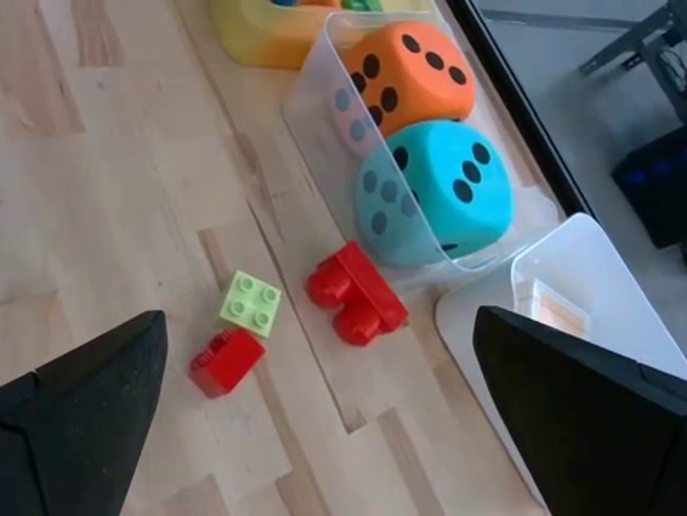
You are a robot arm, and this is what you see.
After trading the spots of the orange die at (x=407, y=65) and the green block at (x=251, y=298), which way would the green block at (x=251, y=298) have moved in the picture, right or left? right
Which is nearer to bumping into the bottom border of the picture: the teal die at (x=451, y=185) or the small red block at (x=222, y=364)? the small red block
Looking from the bottom of the picture upward, is the green block at (x=251, y=298) seen earlier than the teal die at (x=451, y=185)? yes
